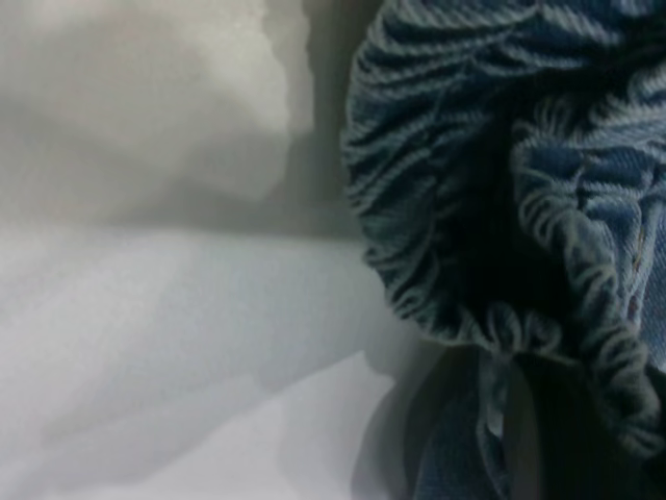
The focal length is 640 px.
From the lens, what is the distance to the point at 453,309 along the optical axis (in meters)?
0.119

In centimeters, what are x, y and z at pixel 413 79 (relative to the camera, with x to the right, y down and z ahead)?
(1.1, -2.7, 9.7)

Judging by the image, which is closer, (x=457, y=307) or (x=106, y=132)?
(x=106, y=132)

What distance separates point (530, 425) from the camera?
0.106 m

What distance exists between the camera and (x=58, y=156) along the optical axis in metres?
0.076

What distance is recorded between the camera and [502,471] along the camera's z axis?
0.139 metres

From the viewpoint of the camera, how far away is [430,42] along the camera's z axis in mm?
93

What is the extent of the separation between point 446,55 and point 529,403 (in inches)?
2.32

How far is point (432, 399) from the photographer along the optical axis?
16.5cm

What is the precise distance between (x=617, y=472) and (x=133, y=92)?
81 mm

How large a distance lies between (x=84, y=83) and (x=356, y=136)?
0.136ft

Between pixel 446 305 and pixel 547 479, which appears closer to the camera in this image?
pixel 547 479

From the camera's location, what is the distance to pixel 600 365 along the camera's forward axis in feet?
0.357

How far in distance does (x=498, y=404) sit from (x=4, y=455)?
0.301ft

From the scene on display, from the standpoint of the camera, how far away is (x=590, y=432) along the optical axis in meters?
0.099

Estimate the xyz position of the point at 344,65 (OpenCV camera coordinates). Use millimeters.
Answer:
(1, -29, 96)

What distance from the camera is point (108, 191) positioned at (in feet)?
0.269

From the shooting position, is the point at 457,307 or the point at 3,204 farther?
the point at 457,307

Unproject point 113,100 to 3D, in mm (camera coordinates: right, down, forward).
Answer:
(-27, -19, 77)
